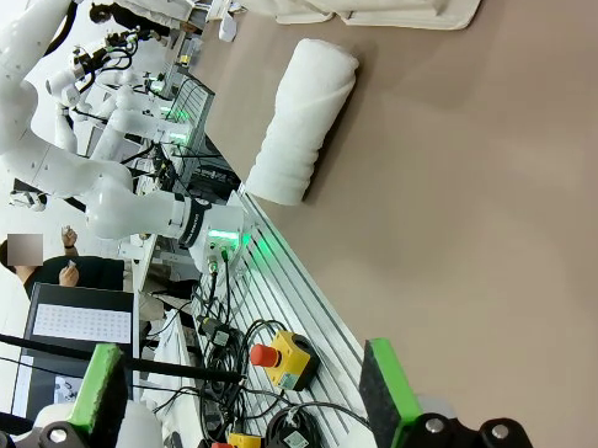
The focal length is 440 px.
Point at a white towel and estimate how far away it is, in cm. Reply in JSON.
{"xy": [303, 117], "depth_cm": 53.4}
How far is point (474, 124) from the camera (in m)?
0.342
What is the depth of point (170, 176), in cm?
240.8
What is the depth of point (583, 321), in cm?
21.8
